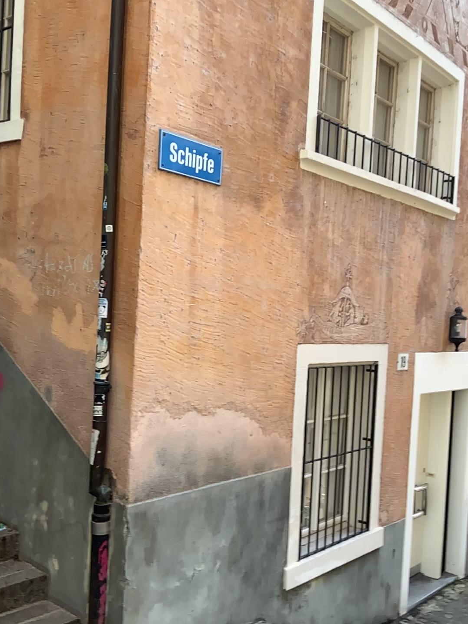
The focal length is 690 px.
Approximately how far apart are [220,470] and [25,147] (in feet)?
7.79

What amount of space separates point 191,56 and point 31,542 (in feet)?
9.78

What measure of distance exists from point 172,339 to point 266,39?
2.04m

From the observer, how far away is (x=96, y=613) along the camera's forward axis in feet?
12.4

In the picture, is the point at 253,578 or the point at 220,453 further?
the point at 253,578

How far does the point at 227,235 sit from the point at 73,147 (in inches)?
40.6

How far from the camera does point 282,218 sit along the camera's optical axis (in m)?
4.69

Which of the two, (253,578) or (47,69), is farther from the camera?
(253,578)

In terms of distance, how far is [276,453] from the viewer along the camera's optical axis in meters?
4.79

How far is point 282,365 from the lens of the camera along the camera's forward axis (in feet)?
15.7

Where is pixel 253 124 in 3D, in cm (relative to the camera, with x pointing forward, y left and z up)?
(440, -12, 117)

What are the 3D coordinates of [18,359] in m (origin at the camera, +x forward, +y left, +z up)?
(4.38, 1.35, -0.30)

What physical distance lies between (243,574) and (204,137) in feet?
9.20

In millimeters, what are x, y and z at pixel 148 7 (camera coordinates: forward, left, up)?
(3660, 438, 1573)

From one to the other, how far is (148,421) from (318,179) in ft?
7.25

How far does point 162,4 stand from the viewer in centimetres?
379

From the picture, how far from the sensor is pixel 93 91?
13.1 feet

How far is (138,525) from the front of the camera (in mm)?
3805

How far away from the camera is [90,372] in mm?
3929

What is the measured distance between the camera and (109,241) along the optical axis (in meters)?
3.87
